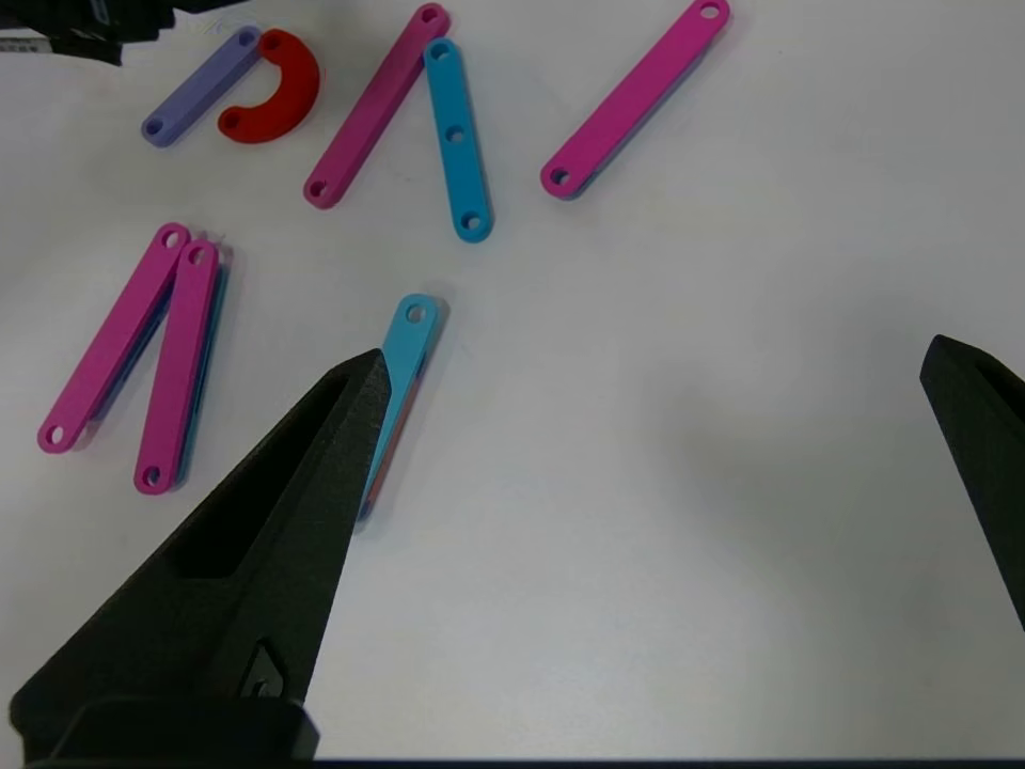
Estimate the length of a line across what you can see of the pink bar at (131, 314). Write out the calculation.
True size ≈ 12.9 cm
Edge pixels: (49, 452), (184, 227)
Size in the image = sqrt((184 - 49)^2 + (452 - 227)^2) = 262 px
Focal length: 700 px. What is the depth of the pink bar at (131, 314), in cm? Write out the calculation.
Depth = focal length * true size / size in the image = 700 * 12.9 / 262 = 34.5 cm
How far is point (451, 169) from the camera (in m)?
0.346
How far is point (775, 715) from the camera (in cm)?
27.5
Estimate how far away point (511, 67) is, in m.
0.365
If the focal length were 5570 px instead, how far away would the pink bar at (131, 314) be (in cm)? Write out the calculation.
Depth = focal length * true size / size in the image = 5570 * 12.9 / 262 = 274.2 cm
